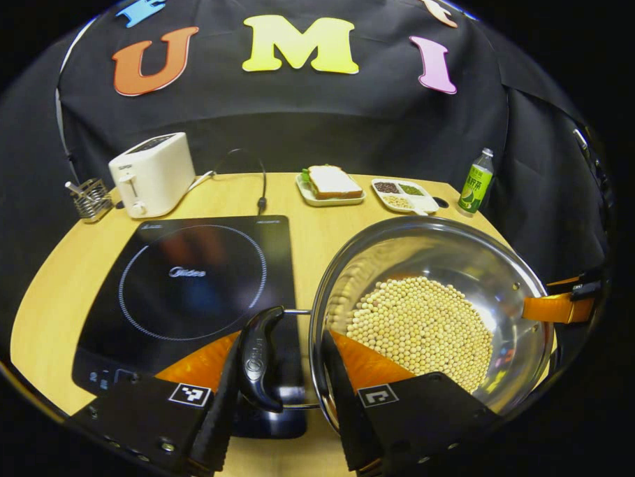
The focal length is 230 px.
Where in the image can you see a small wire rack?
[91,198]

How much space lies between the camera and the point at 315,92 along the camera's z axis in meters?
0.504

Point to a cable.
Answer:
(263,207)

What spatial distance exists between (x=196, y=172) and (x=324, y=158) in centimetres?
40.1

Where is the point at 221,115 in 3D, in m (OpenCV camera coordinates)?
(-0.261, -0.399, 0.500)

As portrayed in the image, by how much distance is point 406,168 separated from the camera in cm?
70.6

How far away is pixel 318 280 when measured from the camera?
0.968 feet

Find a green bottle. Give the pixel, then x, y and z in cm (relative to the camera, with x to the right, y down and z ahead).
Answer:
(476, 182), at (37.0, -14.2, 40.1)

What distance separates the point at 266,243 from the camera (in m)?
0.292

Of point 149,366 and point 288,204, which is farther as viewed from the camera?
point 288,204

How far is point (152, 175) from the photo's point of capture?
0.314m

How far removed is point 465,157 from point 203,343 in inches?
36.10

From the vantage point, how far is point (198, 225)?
30.6 cm

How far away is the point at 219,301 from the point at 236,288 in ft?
0.085

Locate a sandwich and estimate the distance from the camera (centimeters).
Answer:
(330, 184), 46.2 centimeters

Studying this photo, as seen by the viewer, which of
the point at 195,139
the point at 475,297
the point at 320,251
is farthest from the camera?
the point at 195,139

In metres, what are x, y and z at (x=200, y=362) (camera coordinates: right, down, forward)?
(-0.060, 0.076, 0.089)

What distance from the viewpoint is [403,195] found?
1.588ft

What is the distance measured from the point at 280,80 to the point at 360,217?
483 mm

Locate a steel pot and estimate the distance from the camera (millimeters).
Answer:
(475, 264), 220 millimeters

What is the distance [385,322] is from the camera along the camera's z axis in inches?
7.81

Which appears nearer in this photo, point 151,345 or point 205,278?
point 151,345

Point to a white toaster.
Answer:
(152,173)
